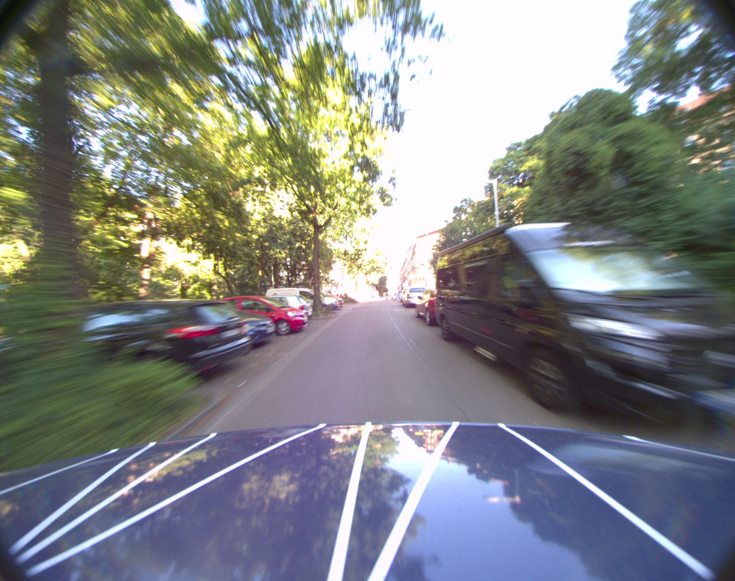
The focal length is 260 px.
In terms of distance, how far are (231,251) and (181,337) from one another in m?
16.7

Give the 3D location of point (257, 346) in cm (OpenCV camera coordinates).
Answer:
(-297, 142, 690)

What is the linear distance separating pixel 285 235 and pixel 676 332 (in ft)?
85.6

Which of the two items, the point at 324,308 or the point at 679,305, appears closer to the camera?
the point at 679,305

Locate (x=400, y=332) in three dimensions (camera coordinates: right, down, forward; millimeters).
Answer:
(1137, 1405, 9200)

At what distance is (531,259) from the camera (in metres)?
3.50

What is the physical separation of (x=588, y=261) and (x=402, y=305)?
18.0 metres

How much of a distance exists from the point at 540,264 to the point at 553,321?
1117 mm

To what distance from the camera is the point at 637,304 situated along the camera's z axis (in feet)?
9.67

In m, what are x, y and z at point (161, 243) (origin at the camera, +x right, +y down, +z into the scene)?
(-13.09, -3.14, 16.30)

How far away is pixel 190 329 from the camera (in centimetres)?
415

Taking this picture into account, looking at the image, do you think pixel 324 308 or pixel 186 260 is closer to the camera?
pixel 324 308

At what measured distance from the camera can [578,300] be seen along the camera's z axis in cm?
332

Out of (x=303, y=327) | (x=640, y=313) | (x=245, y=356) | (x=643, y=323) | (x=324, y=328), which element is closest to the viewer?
(x=643, y=323)

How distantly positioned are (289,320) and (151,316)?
5.17 meters

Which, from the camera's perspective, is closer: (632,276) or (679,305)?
(679,305)

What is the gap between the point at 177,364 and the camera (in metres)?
3.97

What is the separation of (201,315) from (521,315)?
503cm

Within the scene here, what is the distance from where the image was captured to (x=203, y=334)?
4238 mm

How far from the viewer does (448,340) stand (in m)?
6.78

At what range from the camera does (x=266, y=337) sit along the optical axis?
286 inches

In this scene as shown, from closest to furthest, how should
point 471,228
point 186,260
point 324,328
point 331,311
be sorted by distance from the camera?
point 324,328, point 331,311, point 471,228, point 186,260

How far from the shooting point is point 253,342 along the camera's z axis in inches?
267
